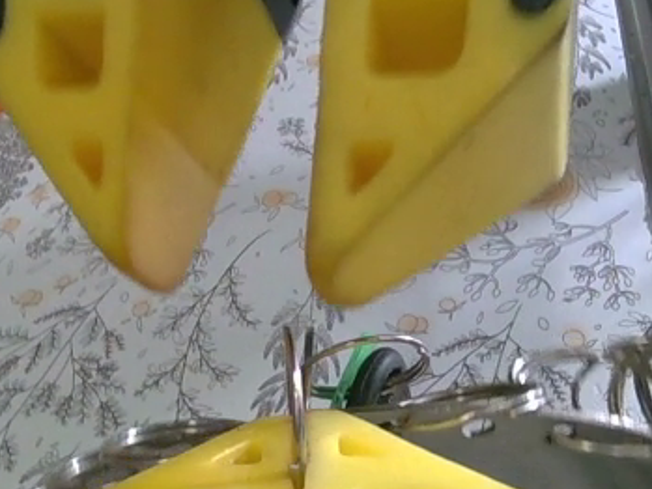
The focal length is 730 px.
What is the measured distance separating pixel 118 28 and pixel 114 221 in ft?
0.08

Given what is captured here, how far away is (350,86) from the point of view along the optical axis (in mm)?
76

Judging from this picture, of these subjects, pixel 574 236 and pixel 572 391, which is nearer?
pixel 572 391

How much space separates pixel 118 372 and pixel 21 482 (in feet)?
0.20

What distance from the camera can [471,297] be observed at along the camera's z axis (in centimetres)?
33.3

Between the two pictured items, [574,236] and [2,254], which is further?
[2,254]

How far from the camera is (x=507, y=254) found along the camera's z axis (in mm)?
347

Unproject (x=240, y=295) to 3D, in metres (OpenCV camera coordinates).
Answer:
(-0.042, 0.025, 0.358)

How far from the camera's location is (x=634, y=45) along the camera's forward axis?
442 millimetres

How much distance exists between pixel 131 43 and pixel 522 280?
0.28m

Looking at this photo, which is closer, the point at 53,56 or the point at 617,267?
the point at 53,56

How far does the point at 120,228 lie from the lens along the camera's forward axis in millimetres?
85

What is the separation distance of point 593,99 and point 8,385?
0.34 metres

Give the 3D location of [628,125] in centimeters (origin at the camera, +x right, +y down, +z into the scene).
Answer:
(16.2, -6.4, 39.3)

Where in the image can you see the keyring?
(380,377)

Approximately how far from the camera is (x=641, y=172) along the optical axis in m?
0.37

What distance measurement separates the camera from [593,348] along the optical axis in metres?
0.31

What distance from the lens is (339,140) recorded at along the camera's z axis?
77mm
